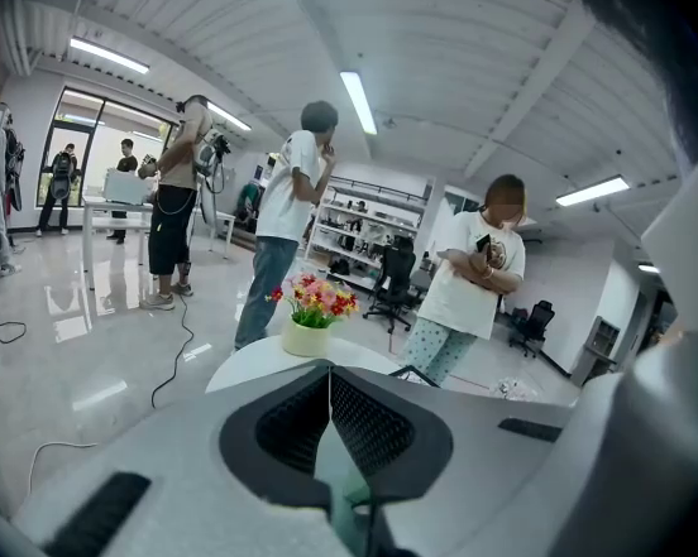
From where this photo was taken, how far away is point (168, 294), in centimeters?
roughly 120.5 centimeters
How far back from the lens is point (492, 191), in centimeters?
roughly 79.5 centimeters
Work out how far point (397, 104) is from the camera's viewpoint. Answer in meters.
roughly 1.989 meters
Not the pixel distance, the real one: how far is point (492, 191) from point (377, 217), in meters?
roughly 2.677 meters
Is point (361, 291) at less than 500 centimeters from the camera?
yes
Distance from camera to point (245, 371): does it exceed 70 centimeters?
no
